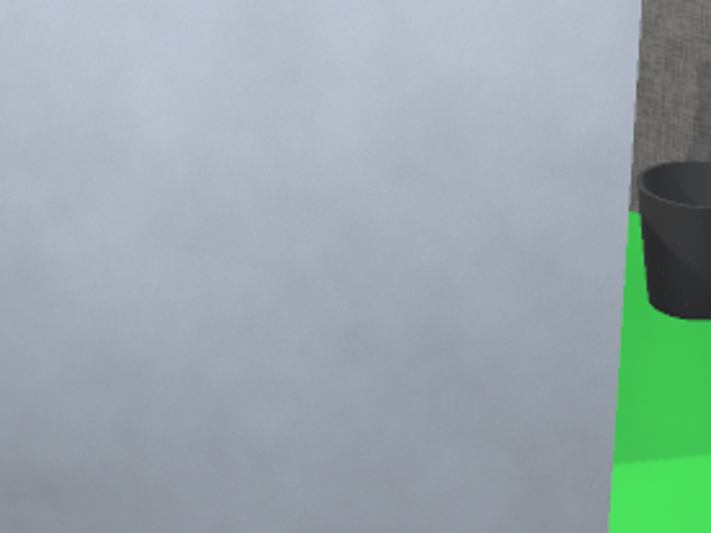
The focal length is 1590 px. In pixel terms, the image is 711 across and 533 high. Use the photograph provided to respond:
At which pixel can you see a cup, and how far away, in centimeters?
(694, 235), 100.9 centimeters

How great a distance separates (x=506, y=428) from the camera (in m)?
0.519

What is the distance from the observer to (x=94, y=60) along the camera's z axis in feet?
1.574

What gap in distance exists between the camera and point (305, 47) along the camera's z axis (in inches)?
18.57

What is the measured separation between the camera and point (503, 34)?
46.4cm

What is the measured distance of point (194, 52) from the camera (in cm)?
47.6
